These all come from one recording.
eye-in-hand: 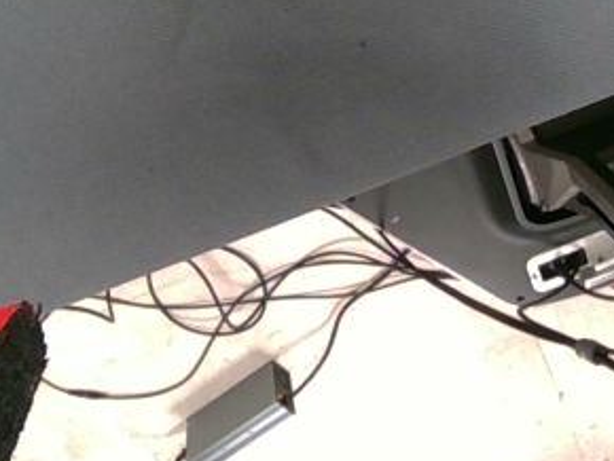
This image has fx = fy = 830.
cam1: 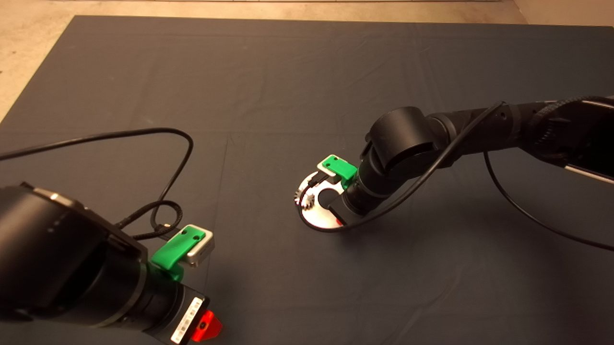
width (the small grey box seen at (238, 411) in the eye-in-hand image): 9 centimeters
